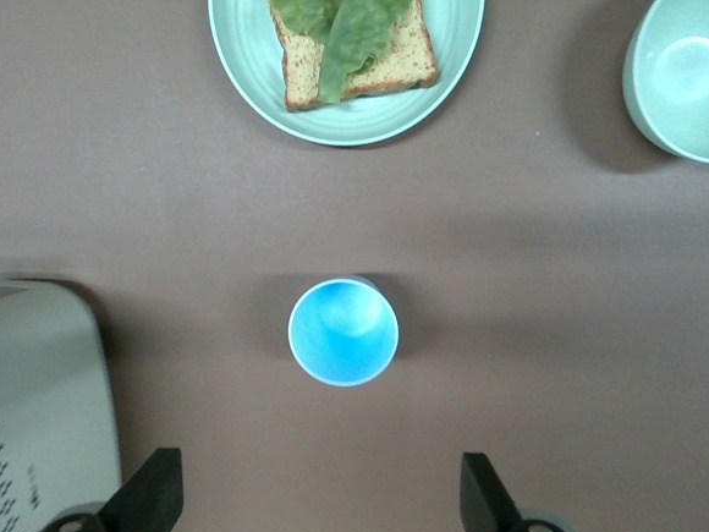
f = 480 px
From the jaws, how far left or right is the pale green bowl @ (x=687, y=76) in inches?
right 10.2 inches
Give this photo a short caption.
Robot gripper above a tabletop with tableware and food
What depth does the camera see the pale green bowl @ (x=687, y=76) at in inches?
13.8 inches
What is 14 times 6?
84
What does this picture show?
Looking down at a grey-brown surface, it shows a blue cup in the middle, a plate of bread and lettuce, a pale green bowl, part of a rounded white object, and two black gripper fingers at the bottom edge.
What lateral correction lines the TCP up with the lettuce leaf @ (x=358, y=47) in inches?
right 0.6 inches
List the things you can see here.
Plate, bread, lettuce, blue cup, green bowl, white appliance-like object, black gripper fingers
